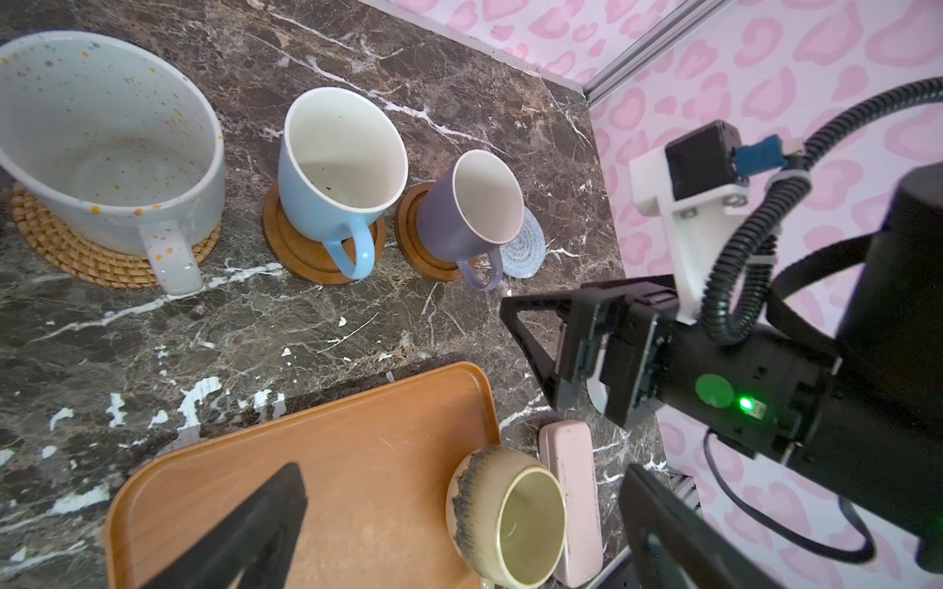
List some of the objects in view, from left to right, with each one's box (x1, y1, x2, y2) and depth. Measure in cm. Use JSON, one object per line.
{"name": "large speckled white mug", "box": [0, 31, 224, 294], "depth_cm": 22.7}
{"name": "orange tray", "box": [104, 362, 500, 589], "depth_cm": 30.1}
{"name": "round wooden coaster", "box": [262, 183, 387, 285], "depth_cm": 29.4}
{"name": "light blue mug", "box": [278, 87, 408, 280], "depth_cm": 28.8}
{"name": "round wooden coaster", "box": [394, 182, 462, 281], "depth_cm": 35.3}
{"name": "purple mug", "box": [416, 150, 525, 291], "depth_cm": 38.1}
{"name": "beige ceramic cup", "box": [445, 445, 566, 589], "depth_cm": 32.7}
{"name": "light blue coaster", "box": [500, 208, 546, 279], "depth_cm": 45.1}
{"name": "pink case", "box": [539, 420, 603, 588], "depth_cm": 39.8}

